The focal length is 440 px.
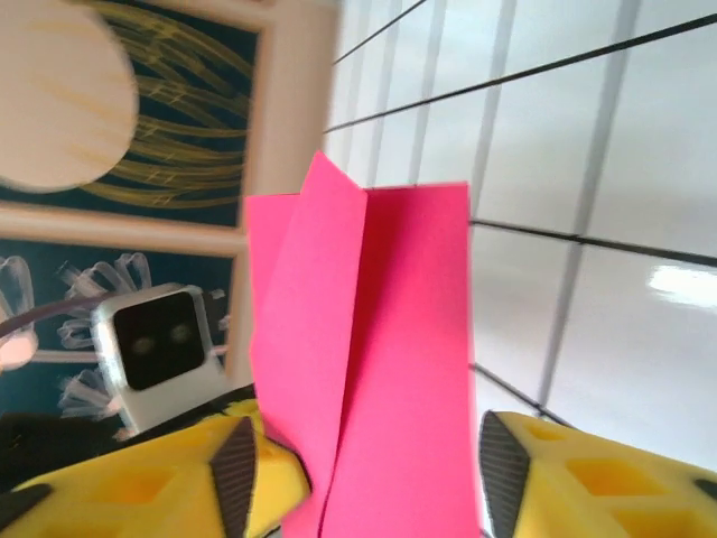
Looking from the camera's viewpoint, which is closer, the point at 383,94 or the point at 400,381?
the point at 400,381

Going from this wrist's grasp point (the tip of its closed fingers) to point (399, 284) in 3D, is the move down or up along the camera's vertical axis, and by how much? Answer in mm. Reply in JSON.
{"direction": "up", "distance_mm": 32}

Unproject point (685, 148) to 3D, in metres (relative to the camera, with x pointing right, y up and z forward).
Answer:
(0.143, 0.055, 0.191)

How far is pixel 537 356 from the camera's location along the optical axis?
261 millimetres

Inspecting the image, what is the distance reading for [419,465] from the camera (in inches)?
4.71

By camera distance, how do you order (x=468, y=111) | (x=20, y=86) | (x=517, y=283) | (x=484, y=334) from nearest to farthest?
(x=517, y=283) < (x=484, y=334) < (x=468, y=111) < (x=20, y=86)

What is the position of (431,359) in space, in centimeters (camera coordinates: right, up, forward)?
(1.8, -2.1, 10.9)

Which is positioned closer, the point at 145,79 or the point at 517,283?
the point at 517,283

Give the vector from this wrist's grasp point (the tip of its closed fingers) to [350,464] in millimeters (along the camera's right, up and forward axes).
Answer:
(-5, -24, 43)

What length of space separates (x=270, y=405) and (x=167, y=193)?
1.936 ft

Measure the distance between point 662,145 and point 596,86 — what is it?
55mm

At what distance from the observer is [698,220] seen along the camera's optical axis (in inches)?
7.26

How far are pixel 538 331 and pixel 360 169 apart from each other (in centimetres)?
34.0

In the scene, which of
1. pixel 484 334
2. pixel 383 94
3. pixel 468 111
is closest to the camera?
pixel 484 334

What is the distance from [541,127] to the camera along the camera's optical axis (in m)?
0.271

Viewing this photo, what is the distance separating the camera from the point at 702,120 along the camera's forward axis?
186mm

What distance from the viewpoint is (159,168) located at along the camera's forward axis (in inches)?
25.79

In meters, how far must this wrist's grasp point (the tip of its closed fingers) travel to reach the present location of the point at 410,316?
0.031

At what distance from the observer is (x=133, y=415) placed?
0.198m

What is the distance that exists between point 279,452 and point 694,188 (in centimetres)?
20.1

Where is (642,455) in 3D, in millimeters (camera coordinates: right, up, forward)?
(45, -29, 69)

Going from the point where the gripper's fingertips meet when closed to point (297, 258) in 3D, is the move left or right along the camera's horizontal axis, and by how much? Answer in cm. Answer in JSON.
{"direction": "left", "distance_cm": 1.9}

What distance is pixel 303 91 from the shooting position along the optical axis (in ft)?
2.285

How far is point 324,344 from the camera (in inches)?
5.02

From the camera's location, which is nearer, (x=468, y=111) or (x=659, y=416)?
(x=659, y=416)

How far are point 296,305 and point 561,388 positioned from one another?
0.181 metres

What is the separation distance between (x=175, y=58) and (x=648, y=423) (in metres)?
0.699
